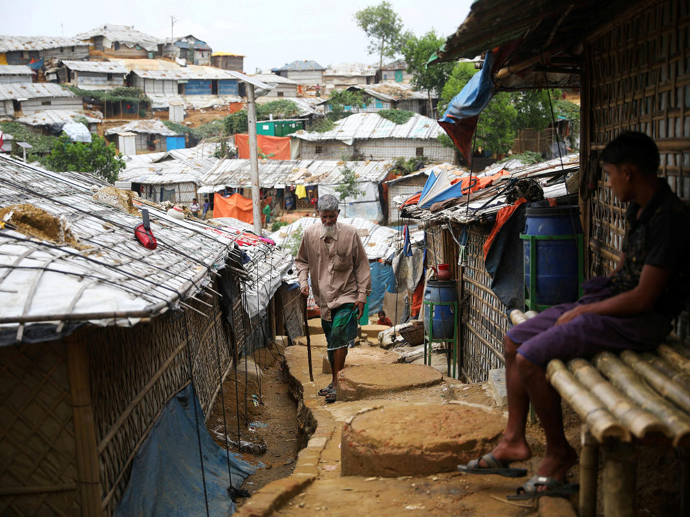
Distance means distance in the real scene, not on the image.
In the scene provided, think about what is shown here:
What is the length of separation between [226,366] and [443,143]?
2624 centimetres

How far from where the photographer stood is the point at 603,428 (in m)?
2.27

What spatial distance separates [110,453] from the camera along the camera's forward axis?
15.1 ft

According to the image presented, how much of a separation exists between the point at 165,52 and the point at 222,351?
57564mm

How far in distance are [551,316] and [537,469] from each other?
950 mm

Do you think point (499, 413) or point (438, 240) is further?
point (438, 240)

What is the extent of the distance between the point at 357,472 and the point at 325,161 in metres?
33.1

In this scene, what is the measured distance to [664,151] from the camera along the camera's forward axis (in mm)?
3466

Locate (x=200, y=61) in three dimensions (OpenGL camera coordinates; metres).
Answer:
(-14.73, 20.11, -63.10)

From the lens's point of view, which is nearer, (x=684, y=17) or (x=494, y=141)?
(x=684, y=17)

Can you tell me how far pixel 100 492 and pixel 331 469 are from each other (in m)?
1.70

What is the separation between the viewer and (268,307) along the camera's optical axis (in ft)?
49.8

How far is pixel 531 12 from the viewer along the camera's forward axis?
371 centimetres

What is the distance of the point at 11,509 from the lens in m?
4.30

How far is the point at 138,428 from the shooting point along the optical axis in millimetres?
5341

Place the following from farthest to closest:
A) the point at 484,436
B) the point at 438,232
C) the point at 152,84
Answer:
the point at 152,84
the point at 438,232
the point at 484,436

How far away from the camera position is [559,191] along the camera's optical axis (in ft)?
21.6

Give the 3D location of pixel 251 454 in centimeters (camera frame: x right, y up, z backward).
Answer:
(-111, -235, -739)

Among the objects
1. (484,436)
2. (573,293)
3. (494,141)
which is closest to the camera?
(484,436)

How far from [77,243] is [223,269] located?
15.7 ft

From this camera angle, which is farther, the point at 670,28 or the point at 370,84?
the point at 370,84

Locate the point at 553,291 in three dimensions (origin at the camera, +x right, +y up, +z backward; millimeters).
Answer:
(1642, -258, -4881)

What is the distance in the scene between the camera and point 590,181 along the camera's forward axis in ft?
16.1
